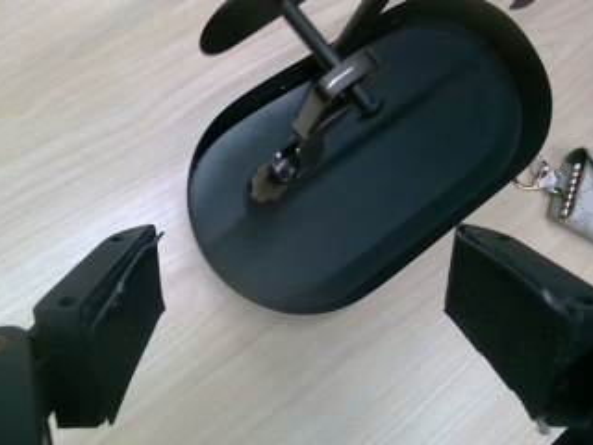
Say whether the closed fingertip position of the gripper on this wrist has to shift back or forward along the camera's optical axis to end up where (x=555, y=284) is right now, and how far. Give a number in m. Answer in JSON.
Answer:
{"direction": "back", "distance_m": 0.041}

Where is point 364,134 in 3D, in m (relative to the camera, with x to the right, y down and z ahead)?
(0.050, -0.066, 0.306)

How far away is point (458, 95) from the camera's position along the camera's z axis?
1.084 ft

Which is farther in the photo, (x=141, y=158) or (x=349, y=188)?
(x=349, y=188)

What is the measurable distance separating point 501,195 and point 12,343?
342mm

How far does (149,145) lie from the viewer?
26.8 cm

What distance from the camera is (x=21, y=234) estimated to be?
0.240m

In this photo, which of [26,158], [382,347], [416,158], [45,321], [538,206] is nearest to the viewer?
[45,321]

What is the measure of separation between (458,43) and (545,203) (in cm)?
14.7

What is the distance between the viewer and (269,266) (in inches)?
10.84

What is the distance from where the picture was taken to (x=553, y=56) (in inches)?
14.34

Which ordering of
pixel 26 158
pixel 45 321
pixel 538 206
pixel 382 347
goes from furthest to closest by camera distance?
1. pixel 538 206
2. pixel 382 347
3. pixel 26 158
4. pixel 45 321

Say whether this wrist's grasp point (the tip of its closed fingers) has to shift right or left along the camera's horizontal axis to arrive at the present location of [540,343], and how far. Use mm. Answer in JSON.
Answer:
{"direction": "right", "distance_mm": 42}

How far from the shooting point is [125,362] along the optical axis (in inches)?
2.99

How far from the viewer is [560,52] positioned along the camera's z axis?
0.367 meters

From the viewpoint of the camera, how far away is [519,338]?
7.8 cm

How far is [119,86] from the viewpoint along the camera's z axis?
268mm

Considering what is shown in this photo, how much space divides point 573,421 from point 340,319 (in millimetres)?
213

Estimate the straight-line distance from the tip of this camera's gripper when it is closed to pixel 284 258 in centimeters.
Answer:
16.6

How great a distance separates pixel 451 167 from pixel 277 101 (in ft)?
0.472

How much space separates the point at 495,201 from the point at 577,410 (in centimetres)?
28.1

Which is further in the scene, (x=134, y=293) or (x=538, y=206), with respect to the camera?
(x=538, y=206)

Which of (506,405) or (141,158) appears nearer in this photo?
(141,158)

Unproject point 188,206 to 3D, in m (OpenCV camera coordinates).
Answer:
(-0.071, -0.010, 0.258)

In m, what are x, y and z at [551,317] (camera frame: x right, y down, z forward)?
(0.042, 0.016, 0.070)

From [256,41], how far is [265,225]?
0.138 m

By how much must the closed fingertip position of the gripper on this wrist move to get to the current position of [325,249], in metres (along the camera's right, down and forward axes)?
(0.019, 0.011, 0.173)
